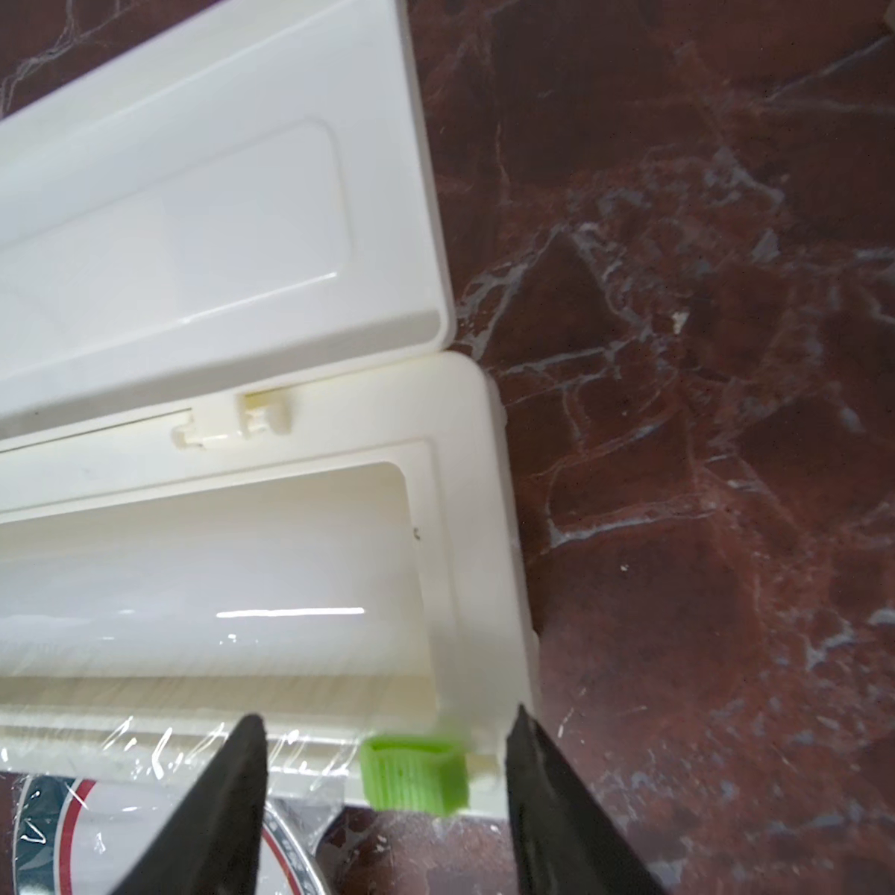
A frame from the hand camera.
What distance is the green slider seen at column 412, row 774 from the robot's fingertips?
Estimated at 0.012 m.

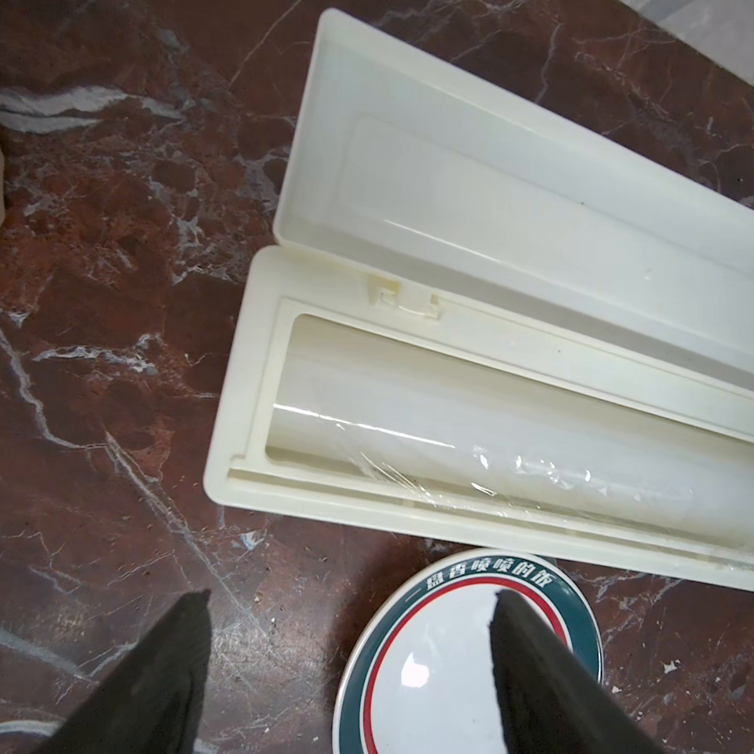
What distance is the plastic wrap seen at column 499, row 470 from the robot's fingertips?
Estimated at 0.110 m.

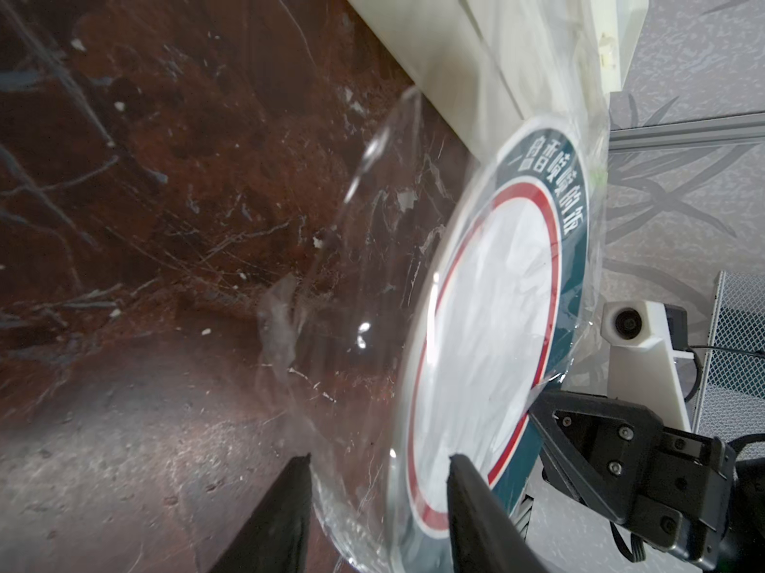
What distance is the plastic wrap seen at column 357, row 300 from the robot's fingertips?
Estimated at 0.110 m.

